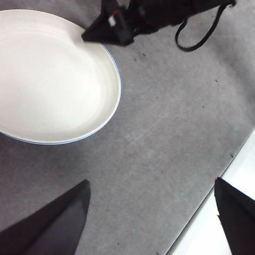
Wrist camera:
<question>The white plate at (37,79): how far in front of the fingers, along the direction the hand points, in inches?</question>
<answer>That'd be 9.2 inches.</answer>
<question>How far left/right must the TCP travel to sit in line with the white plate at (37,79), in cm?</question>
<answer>16.1 centimeters to the left, approximately.</answer>
